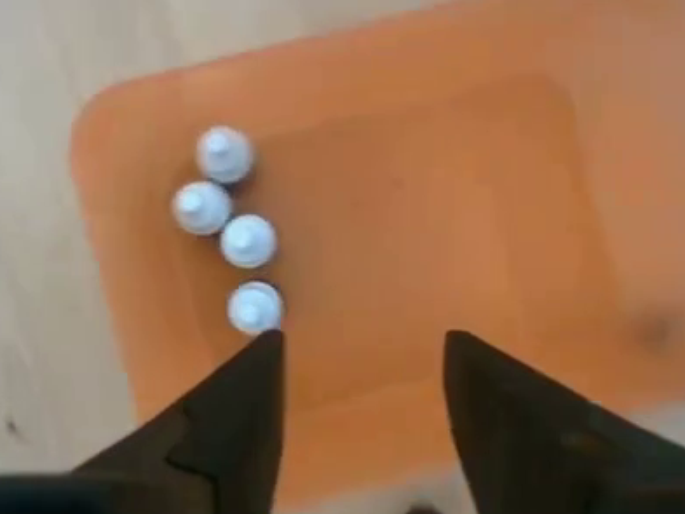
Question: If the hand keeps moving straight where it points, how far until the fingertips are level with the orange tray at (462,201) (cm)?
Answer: 12.5

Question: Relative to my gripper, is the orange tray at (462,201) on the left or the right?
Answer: right

